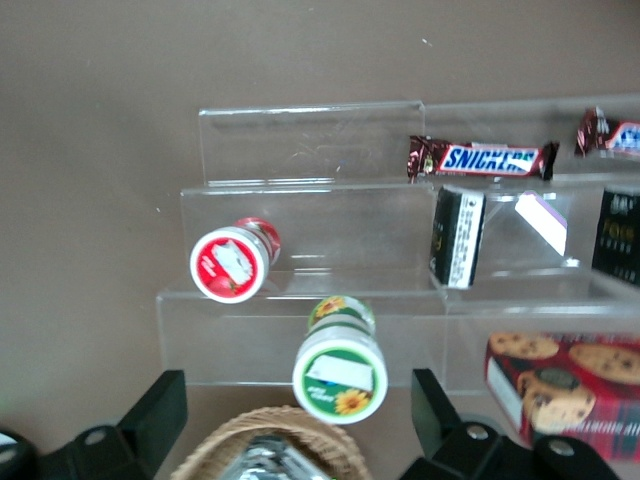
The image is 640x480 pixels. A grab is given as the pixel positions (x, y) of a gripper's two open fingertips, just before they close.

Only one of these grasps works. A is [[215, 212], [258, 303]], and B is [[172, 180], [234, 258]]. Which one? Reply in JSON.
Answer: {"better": "A", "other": "finger_hits_object"}

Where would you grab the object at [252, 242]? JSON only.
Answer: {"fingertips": [[207, 220], [270, 294]]}

